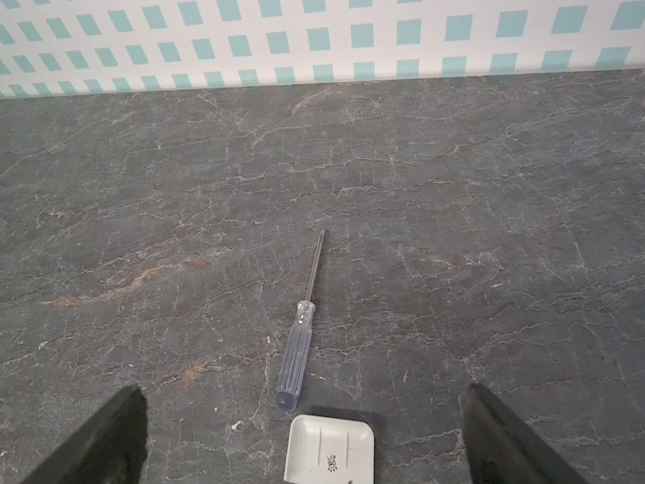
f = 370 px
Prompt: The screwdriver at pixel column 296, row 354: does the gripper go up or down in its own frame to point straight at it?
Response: down

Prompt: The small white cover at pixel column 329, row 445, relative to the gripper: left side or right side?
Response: right

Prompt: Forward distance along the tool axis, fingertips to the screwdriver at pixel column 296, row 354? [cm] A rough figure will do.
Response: 14 cm

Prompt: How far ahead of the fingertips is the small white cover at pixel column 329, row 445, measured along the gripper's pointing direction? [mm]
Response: 83 mm

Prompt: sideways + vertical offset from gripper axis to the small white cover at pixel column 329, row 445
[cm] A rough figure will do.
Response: right by 2 cm and down by 15 cm

